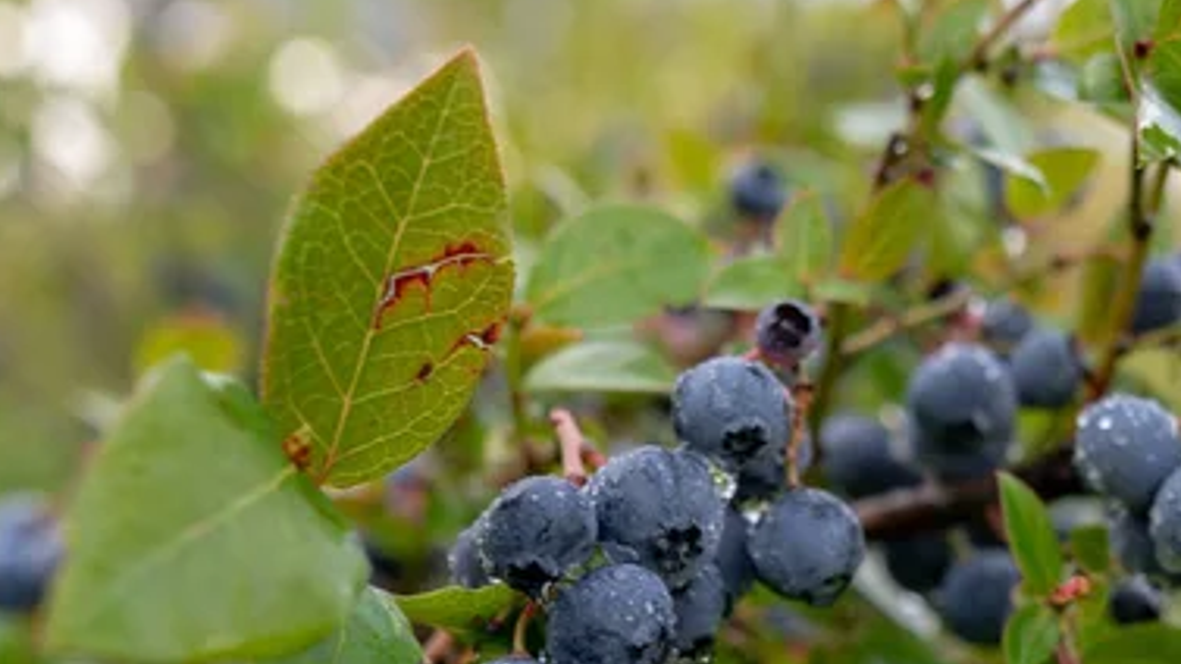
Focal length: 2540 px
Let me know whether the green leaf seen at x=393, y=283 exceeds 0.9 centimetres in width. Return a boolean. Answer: True
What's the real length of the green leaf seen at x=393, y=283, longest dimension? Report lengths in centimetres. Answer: 3.9 centimetres.
